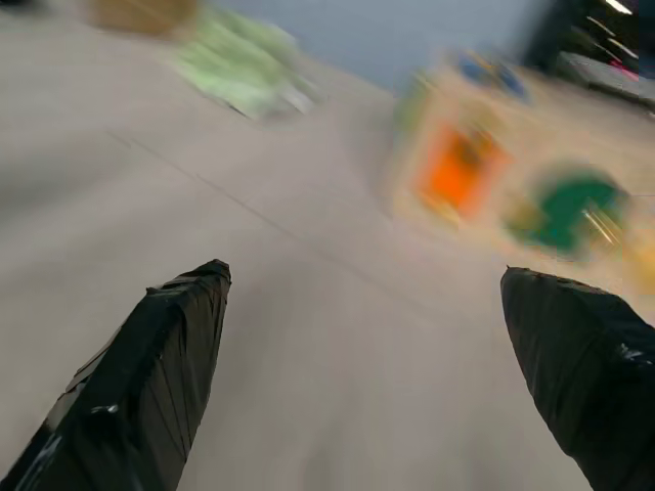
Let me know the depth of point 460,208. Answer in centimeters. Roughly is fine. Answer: 33 cm.
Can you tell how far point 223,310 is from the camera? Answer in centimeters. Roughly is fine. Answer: 10 cm.
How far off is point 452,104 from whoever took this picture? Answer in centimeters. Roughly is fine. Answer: 29 cm.
